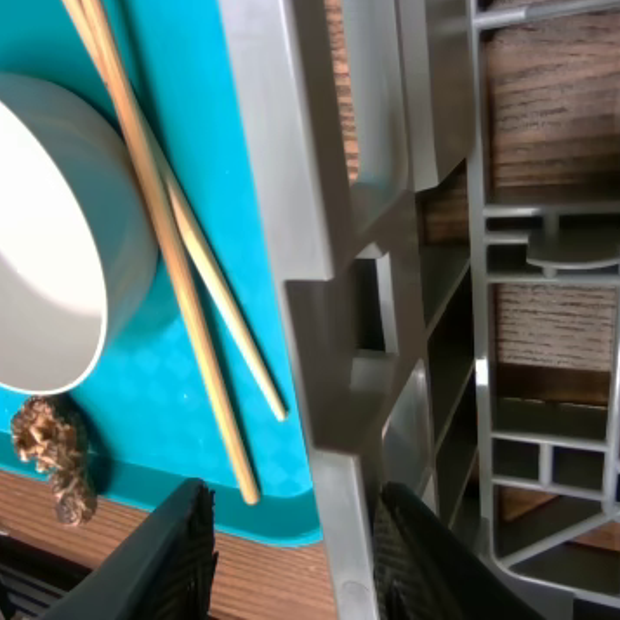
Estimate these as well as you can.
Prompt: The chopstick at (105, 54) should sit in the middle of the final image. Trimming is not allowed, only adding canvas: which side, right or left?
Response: Left

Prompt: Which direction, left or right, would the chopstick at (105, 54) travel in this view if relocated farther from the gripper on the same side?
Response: Left

